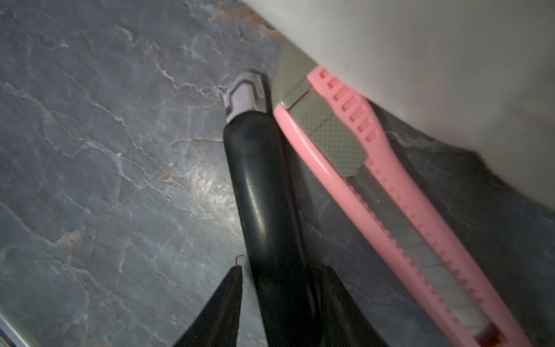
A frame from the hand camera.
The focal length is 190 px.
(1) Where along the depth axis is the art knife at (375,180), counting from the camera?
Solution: The art knife at (375,180) sits about 3.1 in away.
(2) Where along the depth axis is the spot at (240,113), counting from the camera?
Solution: The spot at (240,113) sits about 3.3 in away.
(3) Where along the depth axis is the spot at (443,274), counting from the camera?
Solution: The spot at (443,274) sits about 3.1 in away.
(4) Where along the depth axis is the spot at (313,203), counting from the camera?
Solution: The spot at (313,203) sits about 3.6 in away.
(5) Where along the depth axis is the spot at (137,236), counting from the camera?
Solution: The spot at (137,236) sits about 4.5 in away.
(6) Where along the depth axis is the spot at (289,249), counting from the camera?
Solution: The spot at (289,249) sits about 3.2 in away.
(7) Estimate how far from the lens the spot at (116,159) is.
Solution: It's about 4.4 in away.
